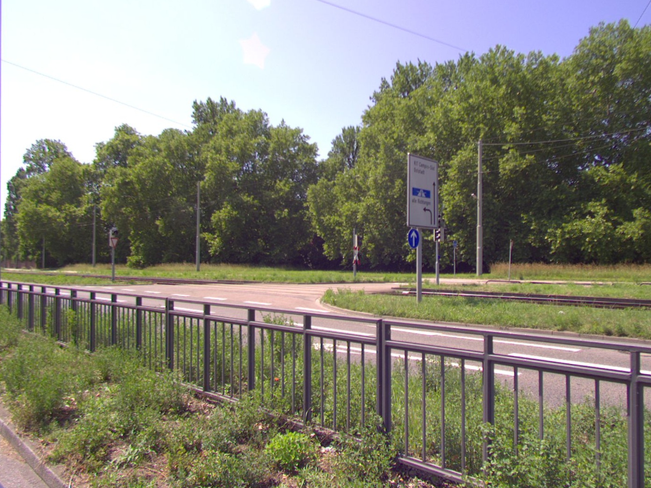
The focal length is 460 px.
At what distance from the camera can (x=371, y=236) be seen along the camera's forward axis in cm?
4895

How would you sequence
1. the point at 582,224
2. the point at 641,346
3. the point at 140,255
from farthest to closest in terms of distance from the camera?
the point at 140,255 > the point at 582,224 > the point at 641,346

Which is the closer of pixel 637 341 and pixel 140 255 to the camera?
pixel 637 341

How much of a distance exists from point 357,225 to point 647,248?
2723 centimetres

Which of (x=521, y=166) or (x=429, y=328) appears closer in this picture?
(x=429, y=328)

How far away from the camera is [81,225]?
81113 mm

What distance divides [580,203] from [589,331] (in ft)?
116

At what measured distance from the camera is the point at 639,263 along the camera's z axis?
122ft

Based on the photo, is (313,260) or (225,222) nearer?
(225,222)

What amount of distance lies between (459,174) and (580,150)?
471 inches

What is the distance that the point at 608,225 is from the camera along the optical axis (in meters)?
36.1

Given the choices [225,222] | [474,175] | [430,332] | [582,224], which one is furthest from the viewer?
[225,222]

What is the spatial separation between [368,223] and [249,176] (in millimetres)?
24877

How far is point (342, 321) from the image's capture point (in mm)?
12719

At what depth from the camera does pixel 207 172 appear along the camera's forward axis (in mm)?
66043

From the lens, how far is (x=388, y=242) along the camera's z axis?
157 feet

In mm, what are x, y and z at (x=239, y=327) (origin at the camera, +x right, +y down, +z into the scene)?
(-1974, 1880, 10817)

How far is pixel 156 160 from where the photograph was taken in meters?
68.2

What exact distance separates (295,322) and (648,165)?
40.8 meters

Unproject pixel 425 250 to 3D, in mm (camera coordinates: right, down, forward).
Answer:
(9780, 663, 44969)

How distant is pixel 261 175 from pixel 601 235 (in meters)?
46.4

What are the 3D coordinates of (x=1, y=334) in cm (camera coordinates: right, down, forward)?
(-496, 135, 739)

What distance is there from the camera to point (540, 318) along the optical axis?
10.7 metres
